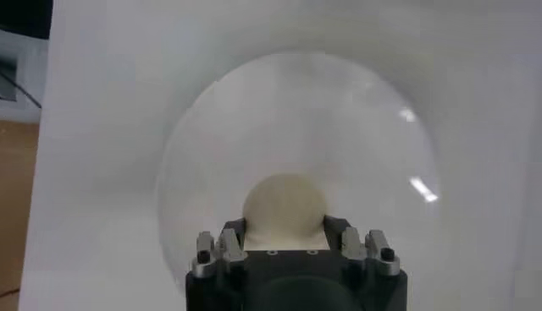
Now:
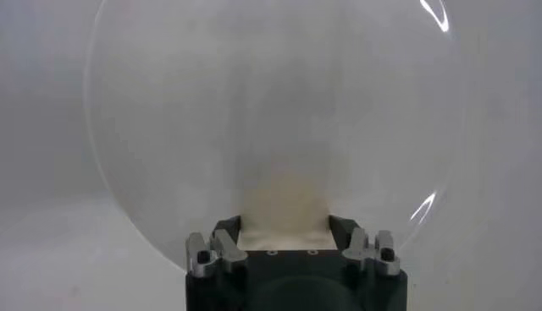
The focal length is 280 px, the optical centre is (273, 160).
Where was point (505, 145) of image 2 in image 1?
[475, 256]
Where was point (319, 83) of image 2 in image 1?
[329, 187]
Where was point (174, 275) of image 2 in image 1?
out of view
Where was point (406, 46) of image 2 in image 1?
[400, 169]
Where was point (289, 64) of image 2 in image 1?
[308, 171]
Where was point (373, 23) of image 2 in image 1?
[377, 149]
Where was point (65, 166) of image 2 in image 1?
[131, 221]
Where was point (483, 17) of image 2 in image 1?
[466, 152]
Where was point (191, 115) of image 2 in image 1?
[229, 198]
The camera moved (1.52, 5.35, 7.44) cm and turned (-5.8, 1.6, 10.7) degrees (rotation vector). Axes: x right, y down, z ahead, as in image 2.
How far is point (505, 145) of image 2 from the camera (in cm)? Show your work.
In image 1: (475, 256)
Lens distortion: small
Corrected for the turn = (475, 256) rotated by (5.8, -1.6, -10.7) degrees = (470, 188)
Disparity in y = 188 - 145 = 43 px
Pixels from centre = 188 - 160 = 28 px
Depth = (focal length · move down - pixels from centre · move ahead) / disparity = (280 · 5.35 - 28 · 7.44) / 43 = (1498 - 208.32) / 43 = 1289.68 / 43 = 30.0 cm
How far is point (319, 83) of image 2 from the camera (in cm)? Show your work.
In image 1: (329, 187)
Lens distortion: small
Corrected for the turn = (329, 187) rotated by (5.8, -1.6, -10.7) degrees = (322, 149)
Disparity in y = 149 - 83 = 66 px
Pixels from centre = 149 - 160 = -11 px
Depth = (focal length · move down - pixels from centre · move ahead) / disparity = (280 · 5.35 - (-11) · 7.44) / 66 = (1498 - (-81.84)) / 66 = 1579.84 / 66 = 23.9 cm
